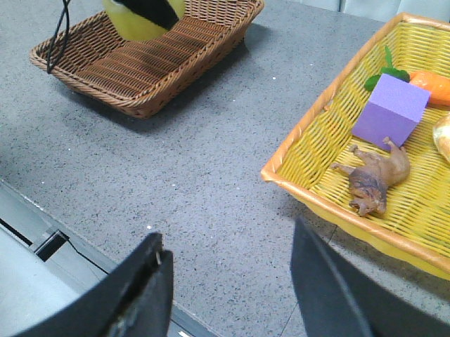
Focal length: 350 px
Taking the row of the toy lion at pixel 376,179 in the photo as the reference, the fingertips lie below it.
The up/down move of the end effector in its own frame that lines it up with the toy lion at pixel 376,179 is 7.5 centimeters down.
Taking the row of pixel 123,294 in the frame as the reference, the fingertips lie above it.
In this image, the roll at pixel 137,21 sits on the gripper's left.
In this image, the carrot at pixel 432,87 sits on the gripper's right.
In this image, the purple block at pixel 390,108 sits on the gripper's right.
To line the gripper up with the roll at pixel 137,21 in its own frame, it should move 12.0 centimeters left and 8.2 centimeters up.
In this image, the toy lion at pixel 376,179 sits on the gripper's right.
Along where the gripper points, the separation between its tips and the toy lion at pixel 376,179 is 23.6 centimeters.
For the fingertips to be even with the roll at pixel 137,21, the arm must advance 40.1 centimeters.
